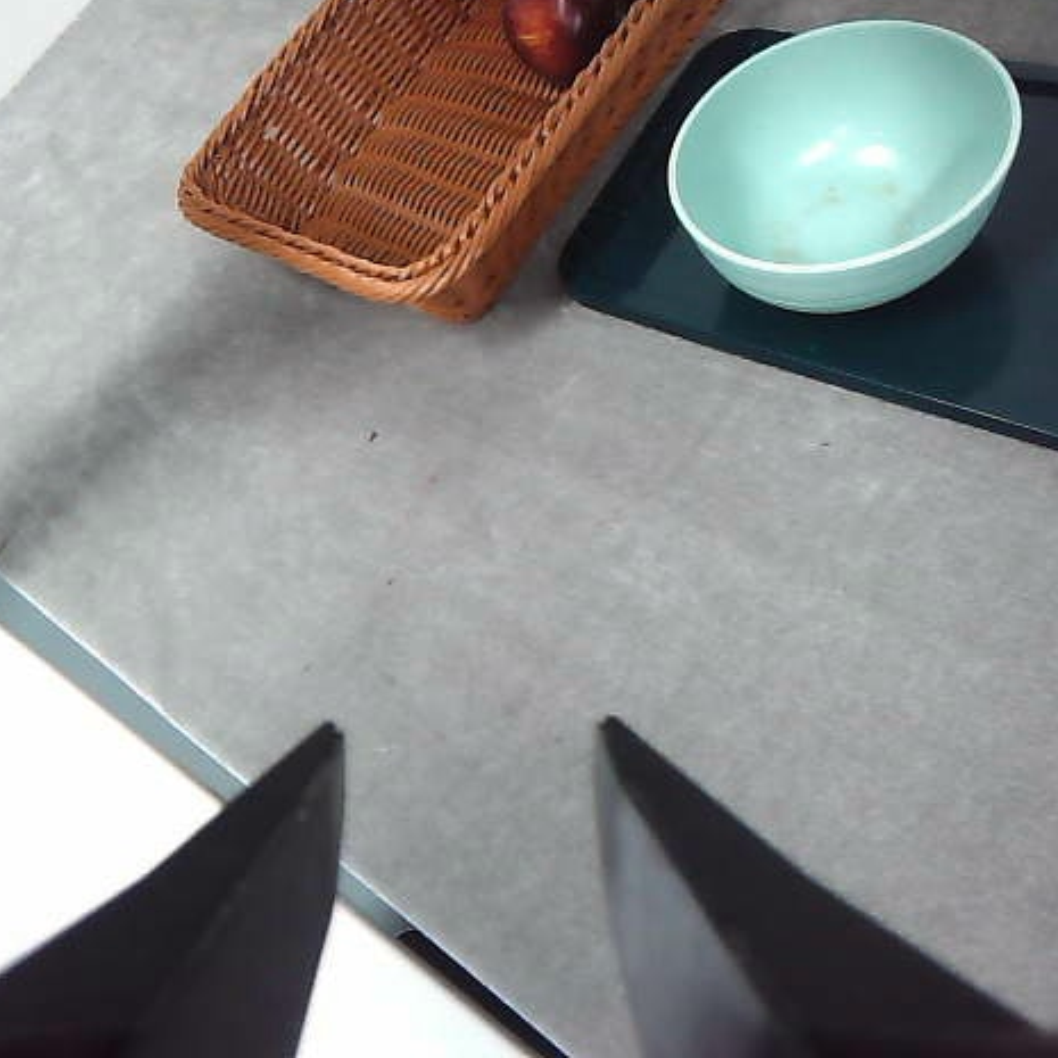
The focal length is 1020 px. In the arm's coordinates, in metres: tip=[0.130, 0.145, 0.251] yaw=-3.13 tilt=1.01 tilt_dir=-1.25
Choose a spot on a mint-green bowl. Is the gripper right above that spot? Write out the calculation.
Mint-green bowl: pixel (838, 169)
Spot straight below the gripper: (799, 1005)
Gap right in the image ~ 0.069 m
Gap up in the image ~ 0.305 m
Image right, in the arm's axes = (cos(yaw), sin(yaw)) = (cos(-3.13), sin(-3.13)) = (-1.000, -0.012)
Image up, in the arm's axes = (-sin(yaw), cos(yaw)) = (0.012, -1.000)
Move = gap right * image right + gap up * image up = 0.069 * (-1.000, -0.012) + 0.305 * (0.012, -1.000) = (-0.065, -0.306) m
Goal = tip + move = (0.130, 0.145) + (-0.065, -0.306) = (0.065, -0.161) m
Distance to move = sqrt((-0.065)**2 + (-0.306)**2) = 0.313 m
Lined up (within 0.02 m)? 0.313 >= 0.02, so no
